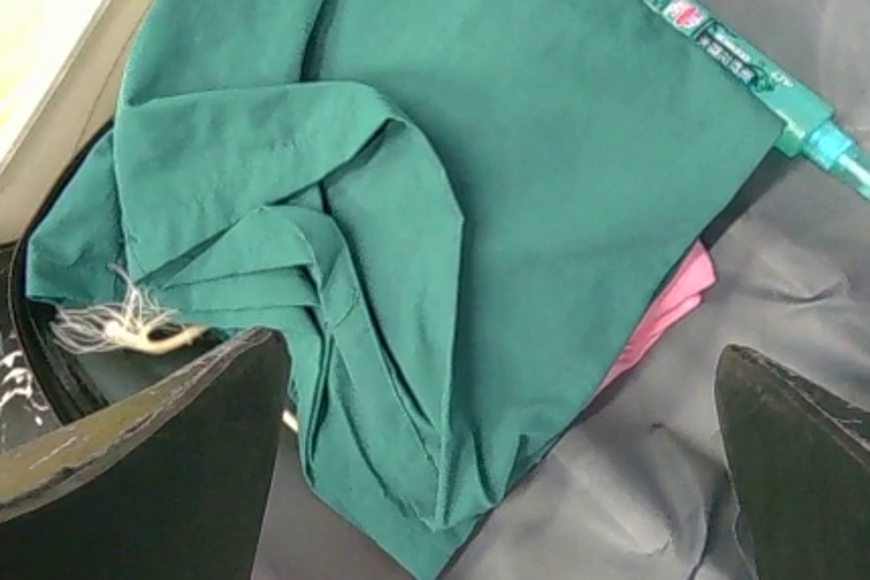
I need to move sideways to line up with the green garment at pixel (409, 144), and the move is 0.037m left.
